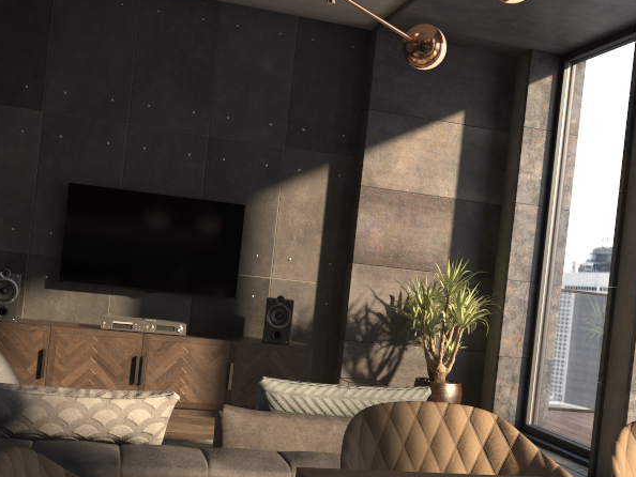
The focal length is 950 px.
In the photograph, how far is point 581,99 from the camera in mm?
7046

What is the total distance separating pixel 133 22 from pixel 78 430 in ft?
17.0

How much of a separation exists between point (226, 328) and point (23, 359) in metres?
1.51

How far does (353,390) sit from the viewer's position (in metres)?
2.79

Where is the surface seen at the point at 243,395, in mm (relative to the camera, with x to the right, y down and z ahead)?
(-530, 1126, 6797)

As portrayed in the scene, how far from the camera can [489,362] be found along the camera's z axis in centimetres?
747

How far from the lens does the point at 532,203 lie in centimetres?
731

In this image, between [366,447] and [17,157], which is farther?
[17,157]

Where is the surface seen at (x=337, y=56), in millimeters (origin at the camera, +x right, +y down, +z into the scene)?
(163, -1424, 7525)

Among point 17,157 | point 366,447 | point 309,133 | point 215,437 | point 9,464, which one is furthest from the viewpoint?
point 309,133

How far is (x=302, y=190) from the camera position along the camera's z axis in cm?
745

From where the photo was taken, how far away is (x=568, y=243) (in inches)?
275

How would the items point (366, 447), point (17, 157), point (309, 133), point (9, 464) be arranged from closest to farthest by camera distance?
point (9, 464) → point (366, 447) → point (17, 157) → point (309, 133)

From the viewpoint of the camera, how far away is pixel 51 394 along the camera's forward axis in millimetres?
2486

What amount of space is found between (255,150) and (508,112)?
206cm

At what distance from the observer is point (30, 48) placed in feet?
23.1

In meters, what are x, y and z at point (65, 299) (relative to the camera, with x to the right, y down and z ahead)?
(-1.82, 0.45, 7.05)

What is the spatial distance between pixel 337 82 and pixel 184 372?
101 inches

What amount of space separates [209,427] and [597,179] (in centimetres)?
322

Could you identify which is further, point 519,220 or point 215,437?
point 519,220

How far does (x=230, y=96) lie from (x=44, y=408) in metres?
5.10

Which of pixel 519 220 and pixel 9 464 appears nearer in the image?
pixel 9 464

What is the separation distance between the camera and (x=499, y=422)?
2062mm
